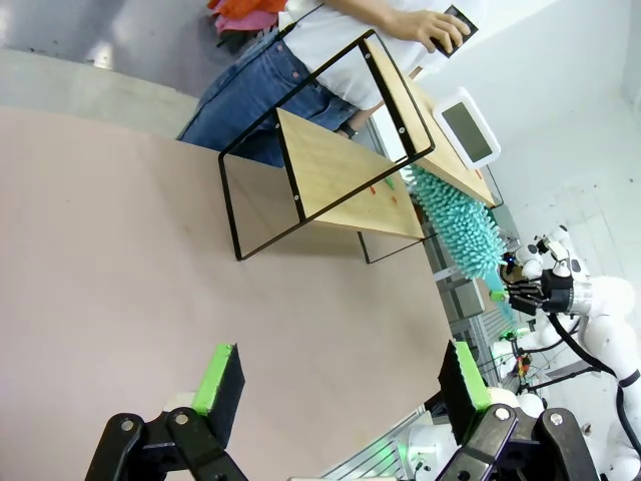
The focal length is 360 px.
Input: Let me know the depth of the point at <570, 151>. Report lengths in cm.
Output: Approximately 318.2 cm.
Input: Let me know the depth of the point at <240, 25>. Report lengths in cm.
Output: Approximately 208.6 cm.
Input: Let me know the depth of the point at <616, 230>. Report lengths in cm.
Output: Approximately 282.6 cm.
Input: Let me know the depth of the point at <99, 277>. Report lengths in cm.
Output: Approximately 41.3 cm.
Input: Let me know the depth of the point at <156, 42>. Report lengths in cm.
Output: Approximately 182.0 cm.
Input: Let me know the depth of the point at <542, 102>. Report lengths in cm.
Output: Approximately 294.6 cm.
